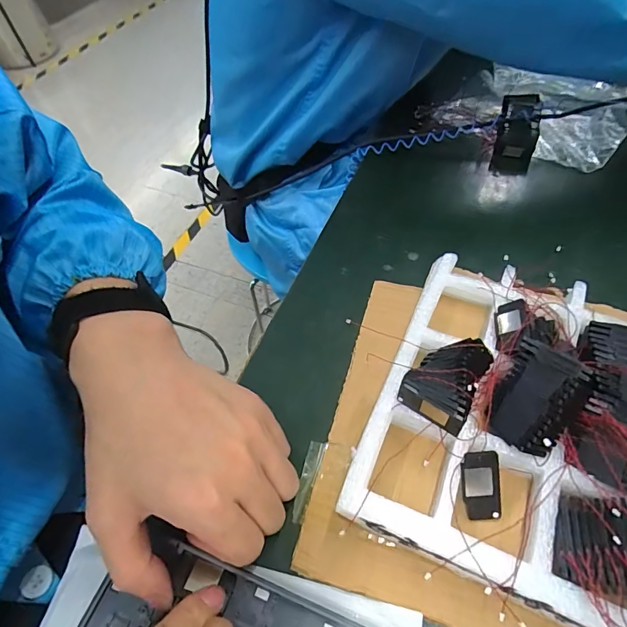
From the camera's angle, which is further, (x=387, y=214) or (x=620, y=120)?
(x=620, y=120)

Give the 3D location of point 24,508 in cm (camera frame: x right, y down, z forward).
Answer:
(-18.3, 12.4, 26.1)

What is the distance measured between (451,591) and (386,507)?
55 mm

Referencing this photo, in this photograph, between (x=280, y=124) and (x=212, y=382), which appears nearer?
(x=212, y=382)

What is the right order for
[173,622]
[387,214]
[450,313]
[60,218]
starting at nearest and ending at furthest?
[173,622] < [60,218] < [450,313] < [387,214]

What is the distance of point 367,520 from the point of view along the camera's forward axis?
0.221 metres

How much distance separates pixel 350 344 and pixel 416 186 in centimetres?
20.2

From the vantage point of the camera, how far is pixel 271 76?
43.6cm

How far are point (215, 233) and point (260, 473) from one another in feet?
4.194

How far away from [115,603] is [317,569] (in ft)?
0.365

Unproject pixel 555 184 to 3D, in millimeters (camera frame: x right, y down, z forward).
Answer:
(252, -134, 430)

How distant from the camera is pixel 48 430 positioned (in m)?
0.253

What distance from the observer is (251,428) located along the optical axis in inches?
8.96

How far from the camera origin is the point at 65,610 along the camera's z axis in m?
0.231

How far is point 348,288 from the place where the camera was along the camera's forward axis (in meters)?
0.349

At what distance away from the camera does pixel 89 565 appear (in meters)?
0.242

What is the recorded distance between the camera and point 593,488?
0.721ft

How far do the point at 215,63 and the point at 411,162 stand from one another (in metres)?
0.260

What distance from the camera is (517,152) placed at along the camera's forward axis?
42.7 centimetres

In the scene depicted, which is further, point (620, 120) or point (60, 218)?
point (620, 120)

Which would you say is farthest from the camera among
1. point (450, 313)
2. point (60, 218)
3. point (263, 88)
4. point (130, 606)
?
point (263, 88)

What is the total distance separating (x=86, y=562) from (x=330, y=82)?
18.30 inches

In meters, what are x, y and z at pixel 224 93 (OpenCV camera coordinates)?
(-0.108, -0.266, 0.500)
